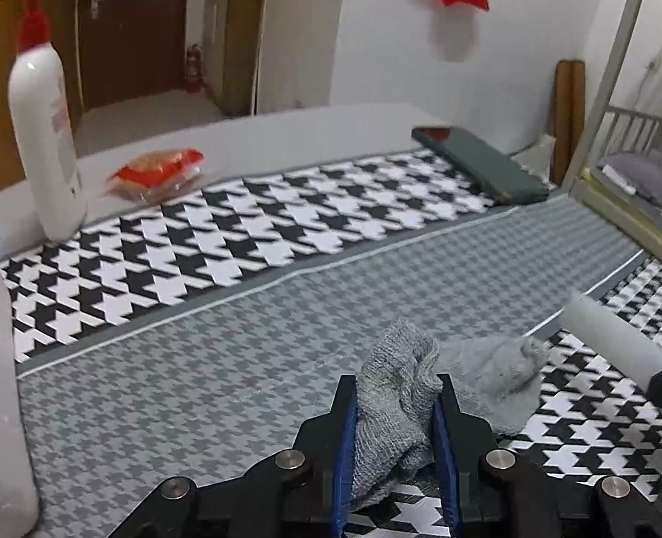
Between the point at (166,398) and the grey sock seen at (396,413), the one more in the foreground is the grey sock seen at (396,413).
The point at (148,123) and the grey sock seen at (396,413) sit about 3002 mm from each other.
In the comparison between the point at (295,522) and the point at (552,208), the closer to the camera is the point at (295,522).
